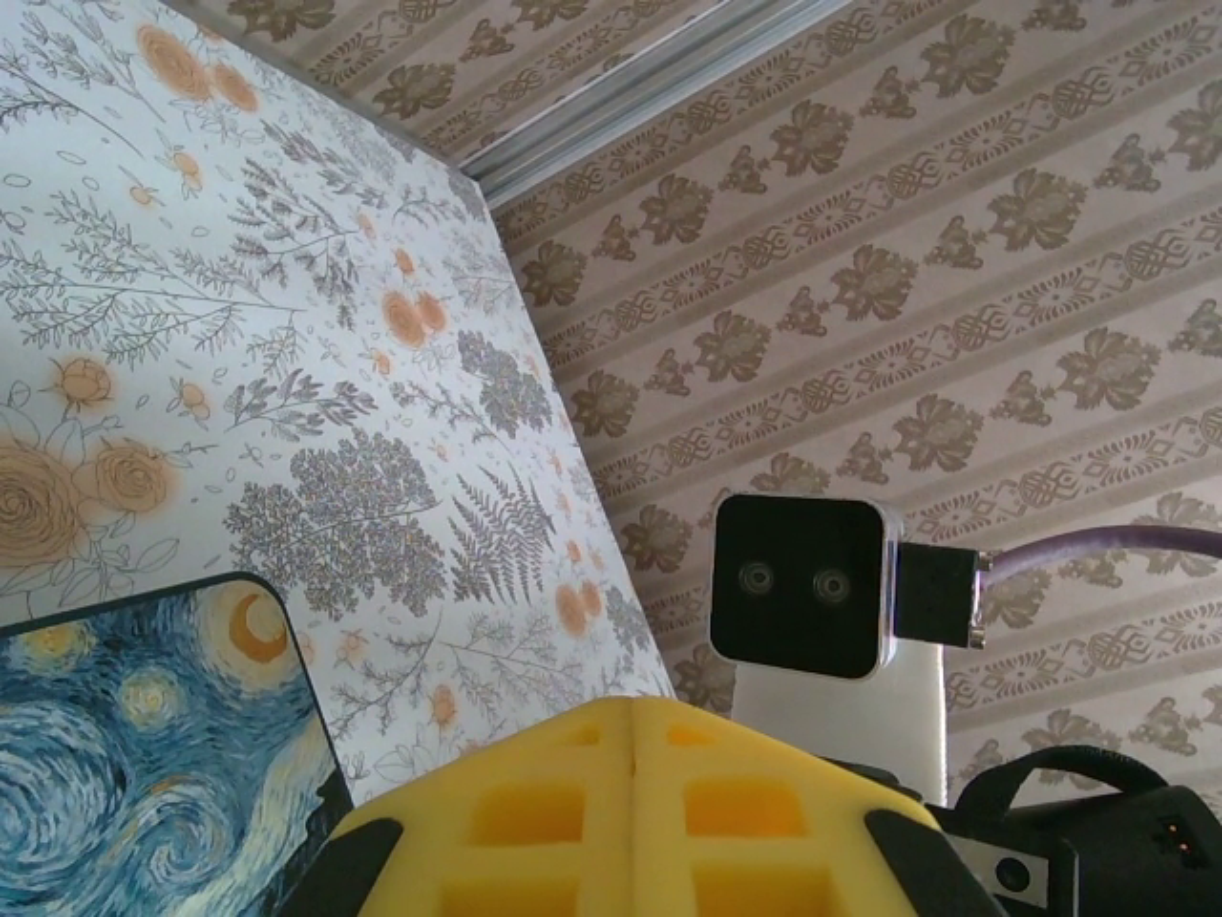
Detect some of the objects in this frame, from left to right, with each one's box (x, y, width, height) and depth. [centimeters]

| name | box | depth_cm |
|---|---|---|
| starry night mouse pad | [0, 577, 351, 340] | 17.7 |
| black plastic device | [930, 745, 292, 172] | 18.8 |

